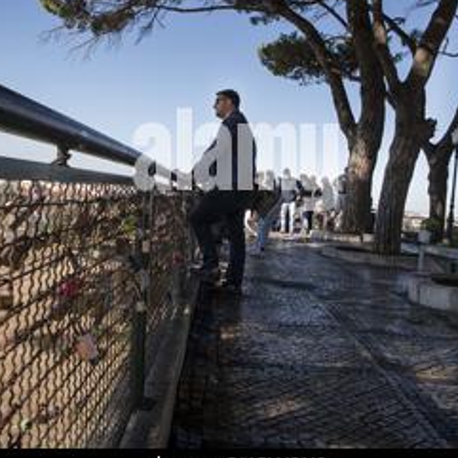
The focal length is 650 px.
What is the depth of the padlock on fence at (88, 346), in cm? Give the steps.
Edges: (90, 333), (90, 362)
True size ≈ 10.0 cm
Apparent size = 362 − 333 = 29 px
Depth = focal length × true size ÷ apparent size = 650 × 10.0 ÷ 29 = 224.1 cm
